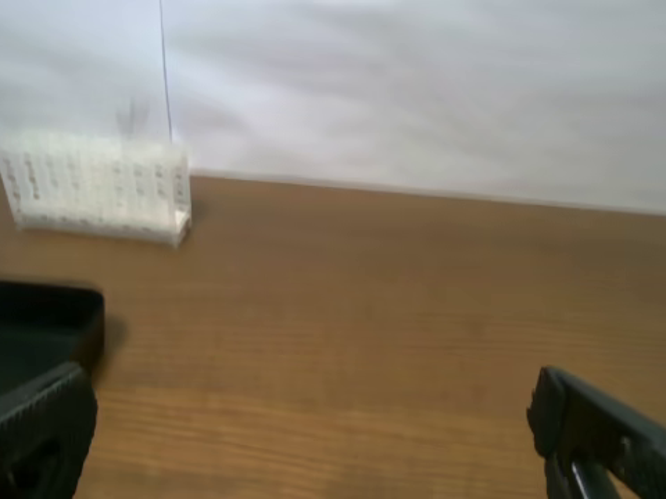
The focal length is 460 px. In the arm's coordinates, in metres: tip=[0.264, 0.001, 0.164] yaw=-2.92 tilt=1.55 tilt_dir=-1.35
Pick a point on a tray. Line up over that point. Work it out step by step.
Tray: pixel (10, 327)
Spot straight below the gripper: below the image
Gap right in the image ≈ -0.225 m
Gap up in the image ≈ 0.196 m
Image right, in the arm's axes = (cos(yaw), sin(yaw)) = (cos(-2.92), sin(-2.92)) = (-0.976, -0.220)
Image up, in the arm's axes = (-sin(yaw), cos(yaw)) = (0.220, -0.976)
Move = gap right × image right + gap up × image up = -0.225 × (-0.976, -0.220) + 0.196 × (0.220, -0.976) = (0.263, -0.142) m
Target = tip + move = (0.264, 0.001) + (0.263, -0.142) = (0.527, -0.141) m
Distance to move = √(0.263² + (-0.142)²) = 0.299 m
Lined up before the move (within 0.02 m)? 0.299 ≥ 0.02, so no
